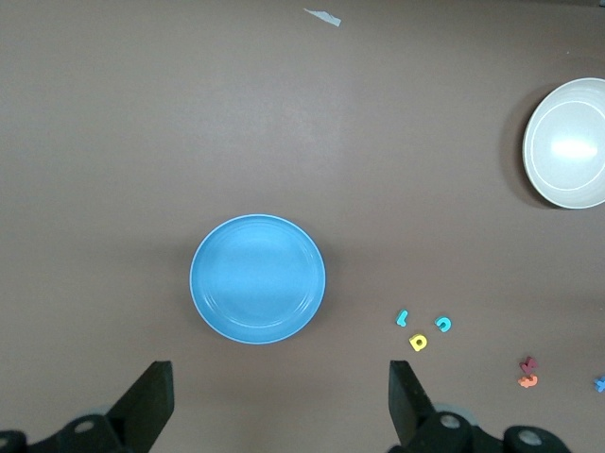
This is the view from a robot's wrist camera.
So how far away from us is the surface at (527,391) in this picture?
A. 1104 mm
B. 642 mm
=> B
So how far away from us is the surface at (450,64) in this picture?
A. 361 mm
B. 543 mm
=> B
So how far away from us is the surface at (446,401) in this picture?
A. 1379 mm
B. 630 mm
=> B
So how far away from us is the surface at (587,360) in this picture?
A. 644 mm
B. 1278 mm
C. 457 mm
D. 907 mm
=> A
